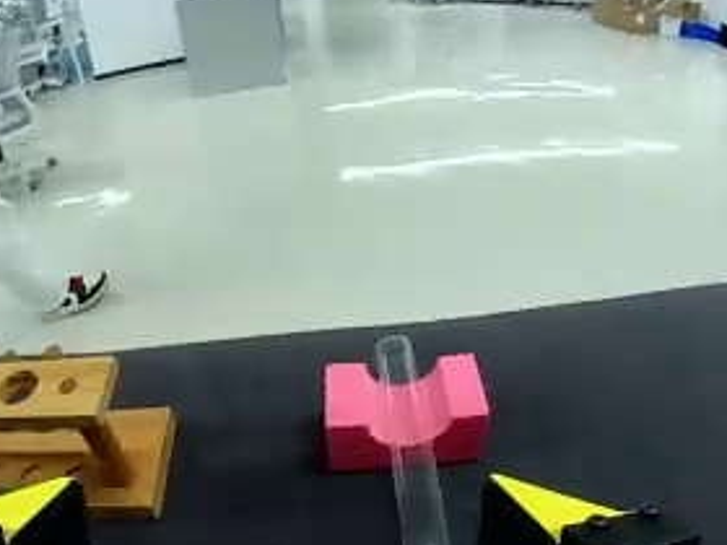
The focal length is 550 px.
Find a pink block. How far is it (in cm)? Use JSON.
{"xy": [450, 413], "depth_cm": 25.0}
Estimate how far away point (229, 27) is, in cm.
337.1
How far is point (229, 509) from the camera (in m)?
0.258
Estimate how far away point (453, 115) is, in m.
2.861
